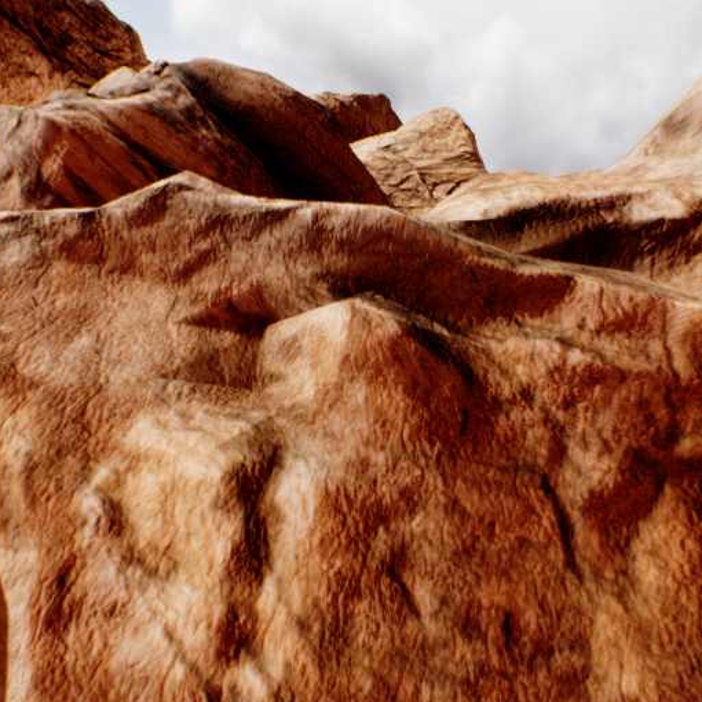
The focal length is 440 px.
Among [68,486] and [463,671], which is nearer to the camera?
[463,671]

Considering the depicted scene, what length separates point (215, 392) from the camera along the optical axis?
429 centimetres

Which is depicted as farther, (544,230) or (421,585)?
(544,230)

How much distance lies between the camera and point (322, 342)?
12.6 feet

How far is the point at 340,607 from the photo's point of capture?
3105 millimetres

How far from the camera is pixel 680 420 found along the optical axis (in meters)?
3.27

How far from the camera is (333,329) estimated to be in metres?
3.79

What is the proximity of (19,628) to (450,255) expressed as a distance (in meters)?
4.46

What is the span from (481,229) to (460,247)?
607mm

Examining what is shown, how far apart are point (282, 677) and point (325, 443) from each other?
62.4 inches

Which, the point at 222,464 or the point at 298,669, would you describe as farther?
the point at 222,464

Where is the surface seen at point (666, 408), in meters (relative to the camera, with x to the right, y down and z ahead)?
(2.51, 0.45, 3.29)

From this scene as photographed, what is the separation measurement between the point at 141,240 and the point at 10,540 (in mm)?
3032

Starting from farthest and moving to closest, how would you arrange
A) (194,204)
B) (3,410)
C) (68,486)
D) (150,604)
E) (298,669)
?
(194,204) → (3,410) → (68,486) → (150,604) → (298,669)

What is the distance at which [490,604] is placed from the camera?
309cm

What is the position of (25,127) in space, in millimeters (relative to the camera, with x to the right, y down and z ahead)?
(-5284, -3653, 7754)

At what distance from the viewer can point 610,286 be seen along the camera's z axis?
11.7 ft

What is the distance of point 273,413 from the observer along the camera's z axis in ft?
12.1

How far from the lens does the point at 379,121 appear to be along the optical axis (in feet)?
209

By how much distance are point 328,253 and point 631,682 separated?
165 inches

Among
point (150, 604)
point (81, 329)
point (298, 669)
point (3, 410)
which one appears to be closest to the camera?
point (298, 669)

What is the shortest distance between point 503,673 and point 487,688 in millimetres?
145

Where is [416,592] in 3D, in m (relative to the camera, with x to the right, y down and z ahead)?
(0.48, 1.75, 3.12)
